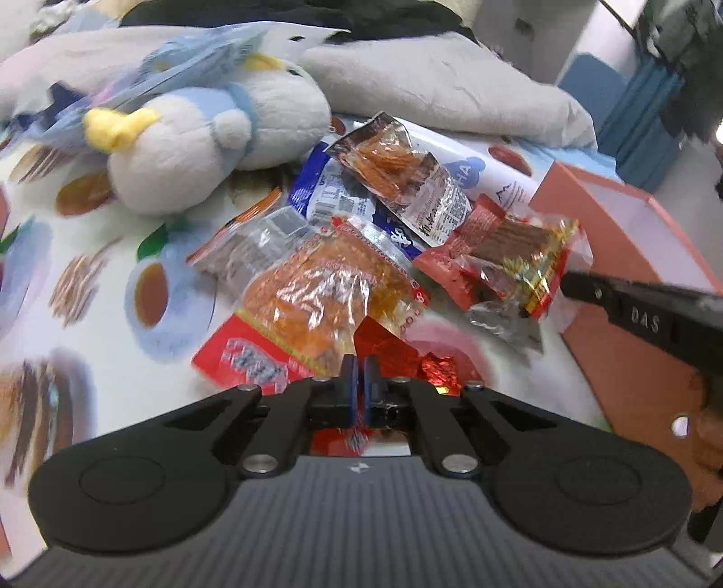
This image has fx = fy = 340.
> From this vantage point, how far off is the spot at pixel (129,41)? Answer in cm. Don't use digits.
Thirty-two centimetres.
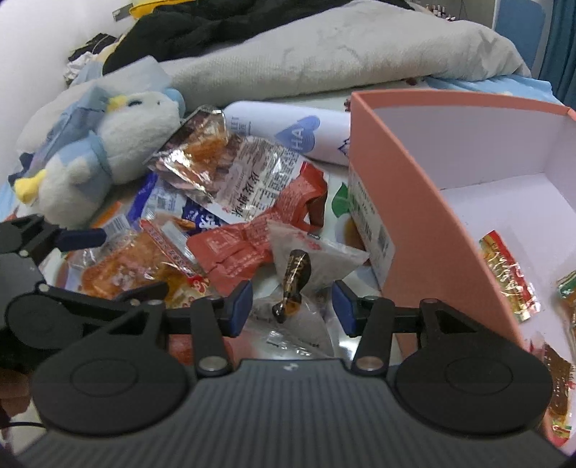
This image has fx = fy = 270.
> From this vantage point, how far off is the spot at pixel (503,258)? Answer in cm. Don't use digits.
Eighteen centimetres.
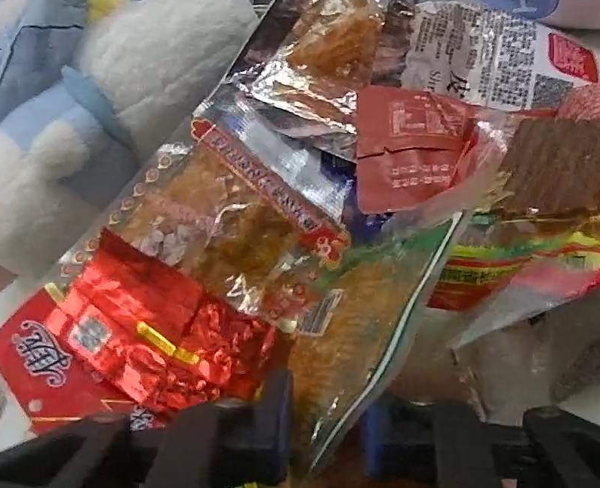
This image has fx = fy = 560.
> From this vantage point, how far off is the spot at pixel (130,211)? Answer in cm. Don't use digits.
Twenty-three centimetres.
